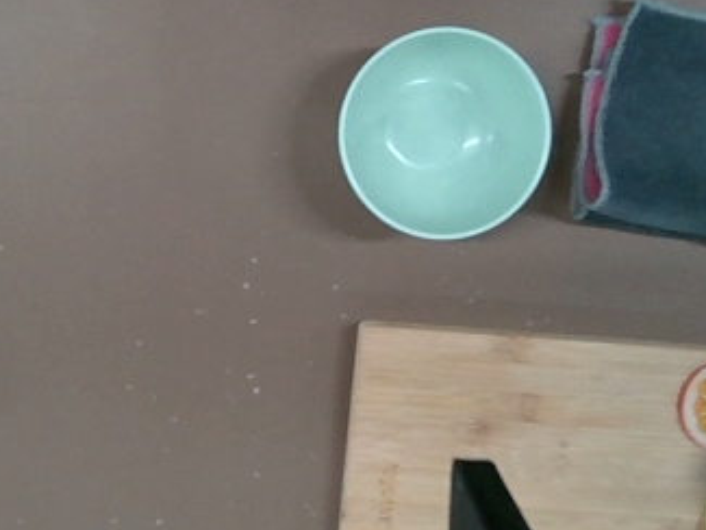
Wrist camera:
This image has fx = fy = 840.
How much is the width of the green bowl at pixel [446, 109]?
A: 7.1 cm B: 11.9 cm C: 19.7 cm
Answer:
B
